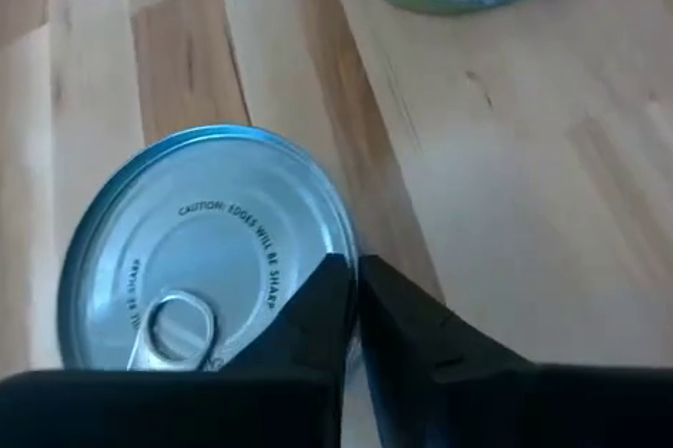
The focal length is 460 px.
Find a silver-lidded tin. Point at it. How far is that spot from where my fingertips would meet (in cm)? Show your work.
Where the fingertips would meet: at (355, 279), depth ≈ 11.0 cm
Silver-lidded tin: at (216, 220), depth ≈ 12.2 cm
Forward = object depth − fingertip depth = 12.2 − 11.0 = 1.2 cm
Right of the fingertips ≈ -3.5 cm
Down from the fingertips ≈ -1.3 cm
Distance = √(forward² + right² + down²) = √(1.2² + (-3.5)² + (-1.3)²) = 3.9 cm
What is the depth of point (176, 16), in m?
0.191
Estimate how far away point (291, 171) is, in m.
0.120
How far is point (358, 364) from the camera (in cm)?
13.2
